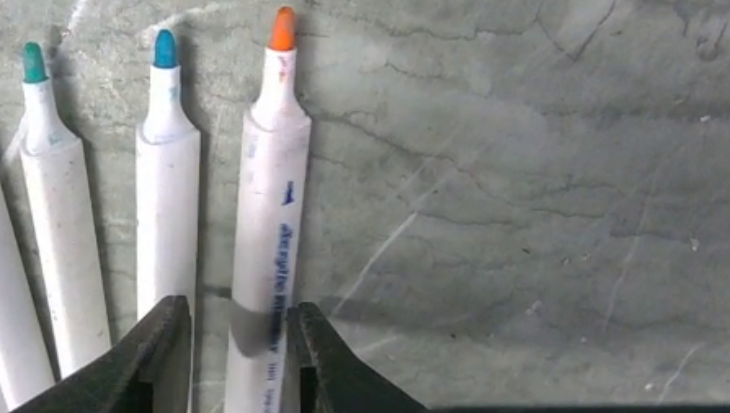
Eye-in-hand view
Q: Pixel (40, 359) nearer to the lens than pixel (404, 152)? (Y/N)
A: N.
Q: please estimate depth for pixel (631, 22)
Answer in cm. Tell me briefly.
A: About 12.5 centimeters from the camera.
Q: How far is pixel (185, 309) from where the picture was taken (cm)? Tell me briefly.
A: Around 14.4 centimeters.
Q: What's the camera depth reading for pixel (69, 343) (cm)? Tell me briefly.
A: It's roughly 15.6 centimeters from the lens.
